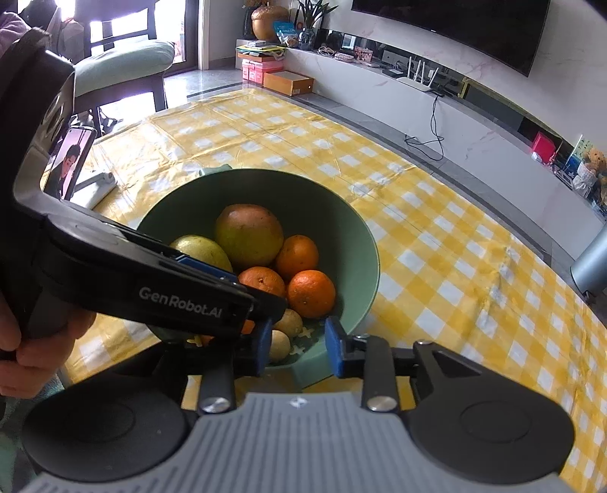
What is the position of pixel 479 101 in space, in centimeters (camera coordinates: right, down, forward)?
(111.8, -95.4, 131.0)

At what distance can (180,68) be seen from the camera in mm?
2119

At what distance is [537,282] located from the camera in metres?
0.335

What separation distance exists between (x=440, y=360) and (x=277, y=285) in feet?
0.587

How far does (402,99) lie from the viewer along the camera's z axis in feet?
4.692

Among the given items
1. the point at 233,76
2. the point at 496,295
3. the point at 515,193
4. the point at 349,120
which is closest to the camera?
the point at 496,295

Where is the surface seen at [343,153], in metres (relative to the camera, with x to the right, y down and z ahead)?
(0.079, -0.181, 0.477)

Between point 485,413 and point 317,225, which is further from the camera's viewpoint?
point 317,225

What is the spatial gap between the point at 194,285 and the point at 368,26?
2173 millimetres

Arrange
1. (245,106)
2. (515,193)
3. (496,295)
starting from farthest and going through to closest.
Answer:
(515,193) > (245,106) > (496,295)

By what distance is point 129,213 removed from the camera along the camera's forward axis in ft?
1.076

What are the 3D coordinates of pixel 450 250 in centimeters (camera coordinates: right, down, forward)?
(20.7, -0.7, 35.1)

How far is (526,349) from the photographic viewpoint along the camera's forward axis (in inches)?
10.21

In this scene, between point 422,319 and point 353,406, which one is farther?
point 422,319

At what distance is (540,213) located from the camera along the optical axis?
1136 mm

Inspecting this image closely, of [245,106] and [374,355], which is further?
[245,106]

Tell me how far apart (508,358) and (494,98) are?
172.4cm

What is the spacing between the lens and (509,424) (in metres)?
0.039

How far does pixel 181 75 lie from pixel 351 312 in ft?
9.141

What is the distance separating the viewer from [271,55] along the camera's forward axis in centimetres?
174.1

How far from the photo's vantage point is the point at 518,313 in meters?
0.294

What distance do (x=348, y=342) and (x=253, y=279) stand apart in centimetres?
14.9

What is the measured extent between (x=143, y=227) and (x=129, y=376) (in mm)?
184
